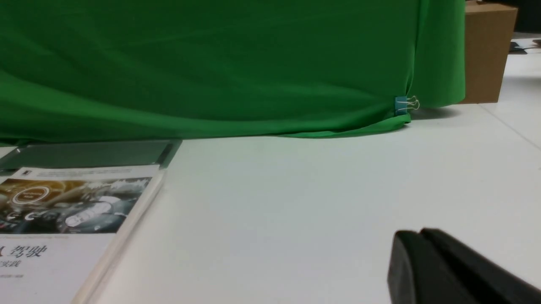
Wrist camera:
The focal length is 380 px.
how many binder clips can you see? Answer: just one
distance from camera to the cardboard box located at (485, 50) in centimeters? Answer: 55.8
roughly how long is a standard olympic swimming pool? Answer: an olympic swimming pool is 50 metres long.
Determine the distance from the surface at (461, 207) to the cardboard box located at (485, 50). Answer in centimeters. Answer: 30.6
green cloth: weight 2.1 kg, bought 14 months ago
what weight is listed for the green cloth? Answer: 2.1 kg
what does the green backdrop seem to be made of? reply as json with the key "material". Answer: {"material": "fabric"}
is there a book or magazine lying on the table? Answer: yes, there's one at the left side of the photo.
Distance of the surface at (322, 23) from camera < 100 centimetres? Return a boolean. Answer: true
